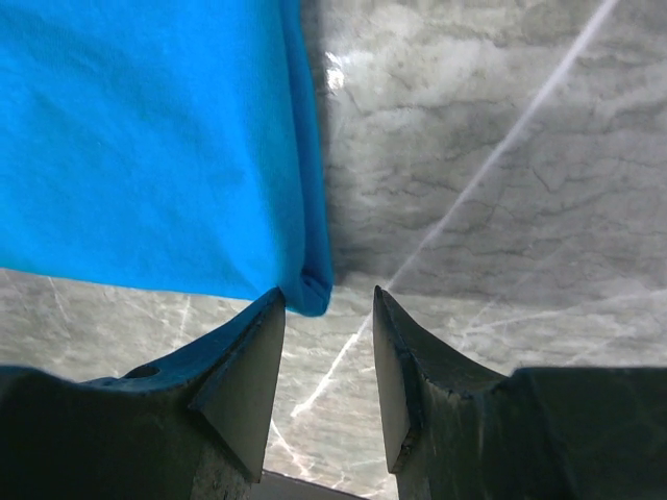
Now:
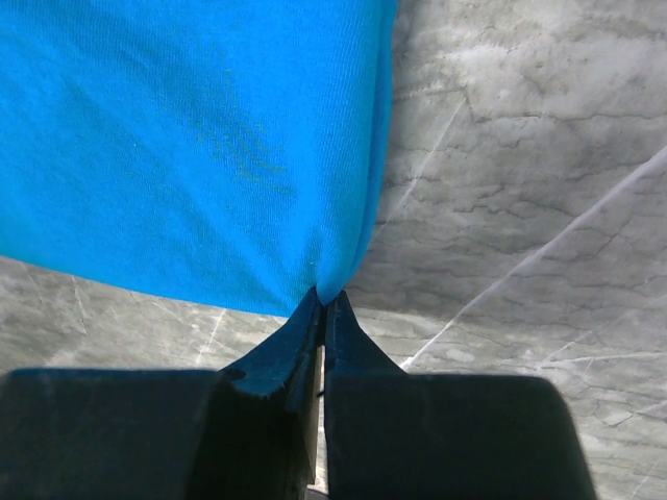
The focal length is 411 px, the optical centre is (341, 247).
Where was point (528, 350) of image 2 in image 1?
[452, 318]
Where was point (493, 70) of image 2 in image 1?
[366, 71]
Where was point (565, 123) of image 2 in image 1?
[432, 111]
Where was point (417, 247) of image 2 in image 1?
[338, 229]
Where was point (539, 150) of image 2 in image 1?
[417, 136]
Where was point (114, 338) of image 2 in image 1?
[95, 339]
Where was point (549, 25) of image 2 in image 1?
[401, 32]
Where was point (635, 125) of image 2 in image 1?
[486, 109]
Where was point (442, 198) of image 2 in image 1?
[351, 184]
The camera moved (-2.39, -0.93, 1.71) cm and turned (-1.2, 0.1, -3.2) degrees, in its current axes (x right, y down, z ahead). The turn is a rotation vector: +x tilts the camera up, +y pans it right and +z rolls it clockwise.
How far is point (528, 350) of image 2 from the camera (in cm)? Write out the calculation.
Match in image 1: (452, 318)
Lens distortion: small
With the camera's turn undone = (452, 318) rotated by (1.2, -0.1, 3.2) degrees = (447, 315)
Disparity in x = 447 − 528 = -81 px
Pixels from centre = 447 − 341 = 106 px
Depth = (focal length × move right − pixels from centre × move ahead) / disparity = (411 × (-2.39) − 106 × 1.71) / (-81) = (-982.29 − 181.26) / (-81) = -1163.55 / (-81) = 14.4 cm
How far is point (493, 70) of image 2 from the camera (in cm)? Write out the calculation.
Match in image 1: (366, 71)
Lens distortion: small
With the camera's turn undone = (366, 71) rotated by (1.2, -0.1, 3.2) degrees = (376, 62)
Disparity in x = 376 − 493 = -117 px
Pixels from centre = 376 − 341 = 35 px
Depth = (focal length × move right − pixels from centre × move ahead) / disparity = (411 × (-2.39) − 35 × 1.71) / (-117) = (-982.29 − 59.85) / (-117) = -1042.14 / (-117) = 8.9 cm
